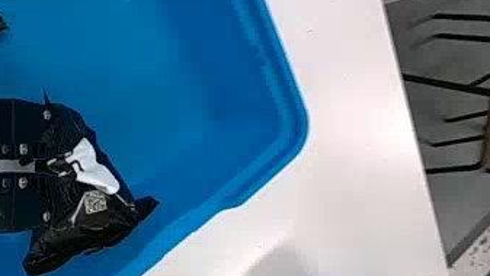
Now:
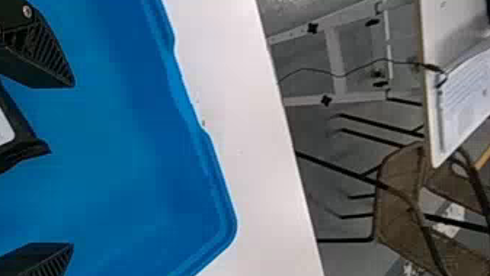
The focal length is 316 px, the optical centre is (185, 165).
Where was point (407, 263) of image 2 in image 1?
out of view
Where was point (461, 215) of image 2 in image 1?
out of view
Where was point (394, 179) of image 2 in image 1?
out of view
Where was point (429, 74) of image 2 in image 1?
out of view
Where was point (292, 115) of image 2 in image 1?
hidden
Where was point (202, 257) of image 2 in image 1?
[257, 174]
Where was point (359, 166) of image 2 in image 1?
[461, 79]
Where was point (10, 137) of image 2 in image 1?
out of view
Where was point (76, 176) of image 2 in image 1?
[63, 74]
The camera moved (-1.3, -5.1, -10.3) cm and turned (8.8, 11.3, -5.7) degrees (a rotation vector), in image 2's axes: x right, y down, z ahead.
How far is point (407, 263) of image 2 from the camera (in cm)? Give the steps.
Match in image 1: out of view, so can't triangulate
Depth ≈ 263.6 cm
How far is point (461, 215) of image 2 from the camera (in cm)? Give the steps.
Match in image 1: out of view, so can't triangulate
Depth ≈ 317.9 cm
